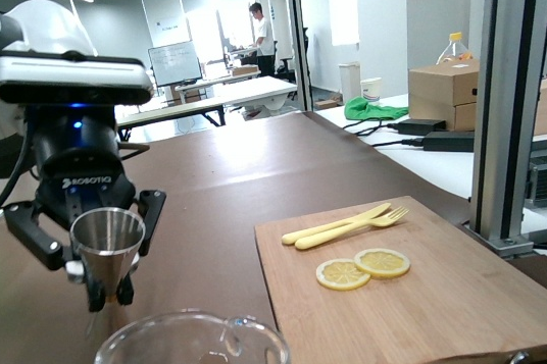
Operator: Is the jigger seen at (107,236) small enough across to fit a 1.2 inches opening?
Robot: No.
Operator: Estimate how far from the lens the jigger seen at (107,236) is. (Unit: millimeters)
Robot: Around 276 millimeters.
